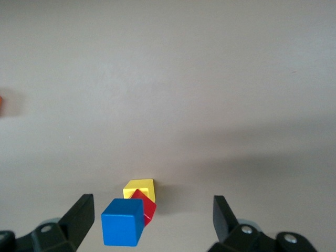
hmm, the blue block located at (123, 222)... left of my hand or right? Left, as far as I can tell.
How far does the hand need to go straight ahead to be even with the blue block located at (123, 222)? The blue block located at (123, 222): 11.7 cm.
